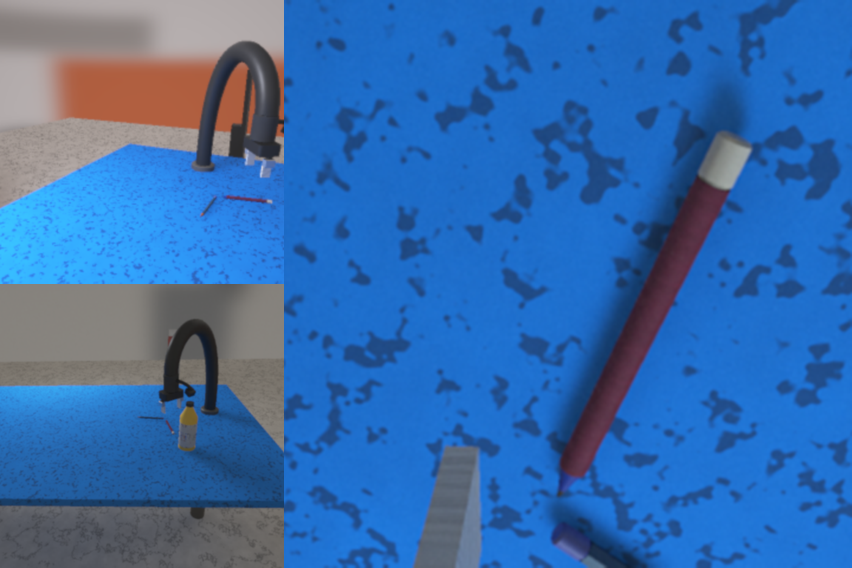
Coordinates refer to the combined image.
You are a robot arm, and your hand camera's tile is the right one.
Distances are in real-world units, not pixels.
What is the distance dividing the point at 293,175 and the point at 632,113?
0.102 m

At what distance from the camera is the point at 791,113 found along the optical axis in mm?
183

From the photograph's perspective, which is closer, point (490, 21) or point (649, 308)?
point (490, 21)

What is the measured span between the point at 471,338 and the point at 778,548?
13.9 cm

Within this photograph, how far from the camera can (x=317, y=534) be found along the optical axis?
26.1cm

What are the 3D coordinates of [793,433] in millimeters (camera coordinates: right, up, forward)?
(76, -50, 227)

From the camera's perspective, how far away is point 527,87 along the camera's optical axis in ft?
0.605

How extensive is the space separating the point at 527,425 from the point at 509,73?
11.8 cm

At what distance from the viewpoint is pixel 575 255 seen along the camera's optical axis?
0.205 meters

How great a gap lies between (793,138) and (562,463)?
127 millimetres

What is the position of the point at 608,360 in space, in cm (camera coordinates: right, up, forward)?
(1.3, -2.4, 21.3)

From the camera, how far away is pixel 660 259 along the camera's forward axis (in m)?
0.196

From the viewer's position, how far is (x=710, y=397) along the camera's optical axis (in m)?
0.223

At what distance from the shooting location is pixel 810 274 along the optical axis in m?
0.203

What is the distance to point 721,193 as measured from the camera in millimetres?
184
